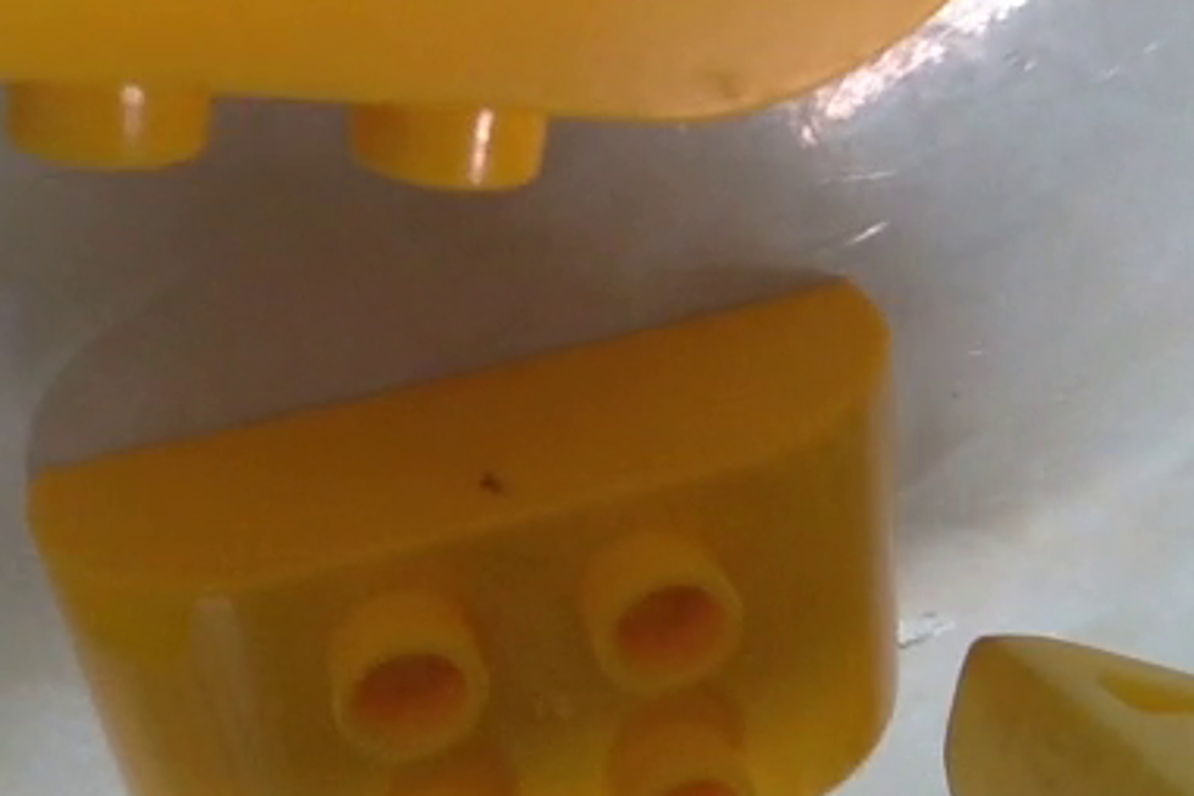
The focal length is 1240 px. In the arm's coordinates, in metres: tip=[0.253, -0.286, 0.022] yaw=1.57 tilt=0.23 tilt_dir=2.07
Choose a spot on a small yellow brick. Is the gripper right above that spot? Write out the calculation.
Small yellow brick: pixel (490, 653)
Going straight down, the gripper lands at: (431, 689)
Offset right in the picture ≈ 0.001 m
Offset up in the picture ≈ 0.012 m
Picture right, in the arm's axes = (cos(yaw), sin(yaw)) = (cos(1.57), sin(1.57)) = (0.001, 1.000)
Picture up, in the arm's axes = (-sin(yaw), cos(yaw)) = (-1.000, 0.001)
Move = offset right × picture right + offset up × picture up = 0.001 × (0.001, 1.000) + 0.012 × (-1.000, 0.001) = (-0.012, 0.001) m
Target = tip + move = (0.253, -0.286) + (-0.012, 0.001) = (0.241, -0.285) m
Distance to move = √((-0.012)² + 0.001²) = 0.012 m
Lined up (within 0.02 m)? 0.012 < 0.02, so yes
